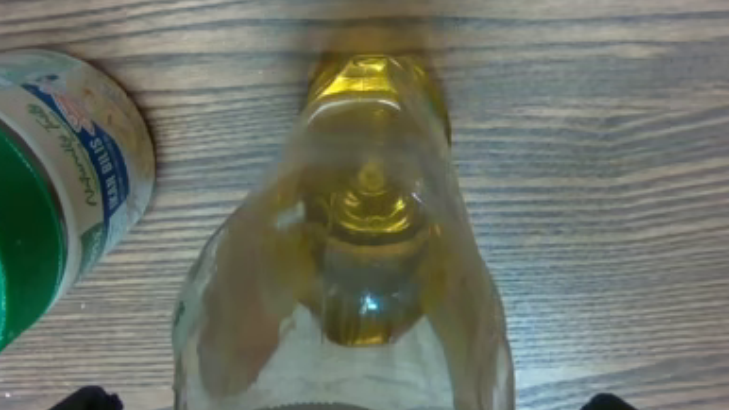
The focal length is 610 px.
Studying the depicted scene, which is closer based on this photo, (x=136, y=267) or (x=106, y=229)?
(x=106, y=229)

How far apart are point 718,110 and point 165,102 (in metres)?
0.171

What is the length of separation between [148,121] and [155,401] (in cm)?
11.1

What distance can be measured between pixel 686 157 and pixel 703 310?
0.186ft

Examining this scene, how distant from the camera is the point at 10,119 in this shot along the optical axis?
0.464ft

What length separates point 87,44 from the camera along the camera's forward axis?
188 mm

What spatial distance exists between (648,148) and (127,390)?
205 mm

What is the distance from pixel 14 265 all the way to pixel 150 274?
0.286ft

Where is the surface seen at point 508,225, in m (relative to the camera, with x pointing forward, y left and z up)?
(0.202, -0.047, -0.007)

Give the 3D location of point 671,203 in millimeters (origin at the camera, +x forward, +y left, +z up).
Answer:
(196, -98, 1)

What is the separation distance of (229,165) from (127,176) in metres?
0.034

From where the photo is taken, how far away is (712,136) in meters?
0.188

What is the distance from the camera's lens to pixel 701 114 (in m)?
0.185

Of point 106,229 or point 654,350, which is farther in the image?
point 654,350

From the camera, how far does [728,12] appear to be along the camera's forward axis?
0.572 feet

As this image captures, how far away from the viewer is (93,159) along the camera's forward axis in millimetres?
161

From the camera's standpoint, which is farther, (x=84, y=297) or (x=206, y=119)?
(x=84, y=297)

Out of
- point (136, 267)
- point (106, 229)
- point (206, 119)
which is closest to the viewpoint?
point (106, 229)

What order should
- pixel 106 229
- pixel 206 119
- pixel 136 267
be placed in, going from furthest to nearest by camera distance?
pixel 136 267
pixel 206 119
pixel 106 229

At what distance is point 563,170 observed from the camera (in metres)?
0.194

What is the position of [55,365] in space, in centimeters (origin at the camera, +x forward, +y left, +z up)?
(23.3, 11.8, -6.1)

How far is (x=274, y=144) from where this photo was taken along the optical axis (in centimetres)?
19.6

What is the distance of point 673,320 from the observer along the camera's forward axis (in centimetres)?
21.2
